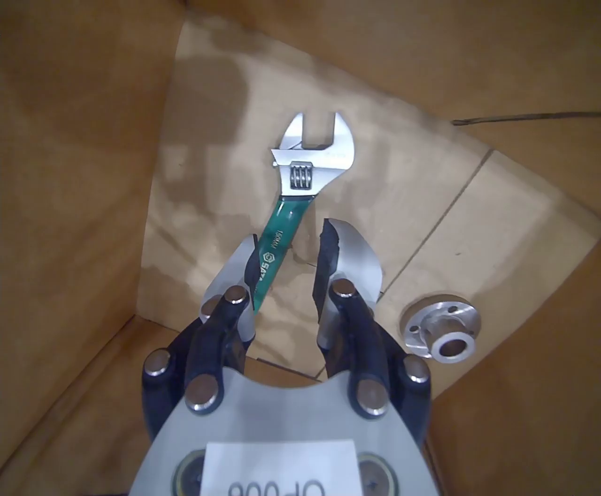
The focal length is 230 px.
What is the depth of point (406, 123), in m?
0.114
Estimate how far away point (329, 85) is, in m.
0.109
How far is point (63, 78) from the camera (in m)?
0.067
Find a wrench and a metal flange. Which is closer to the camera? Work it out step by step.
Wrench: pixel (308, 153), depth: about 11.9 cm
Metal flange: pixel (438, 328), depth: about 15.2 cm
Compare the depths: 11.9 < 15.2
Closer: wrench
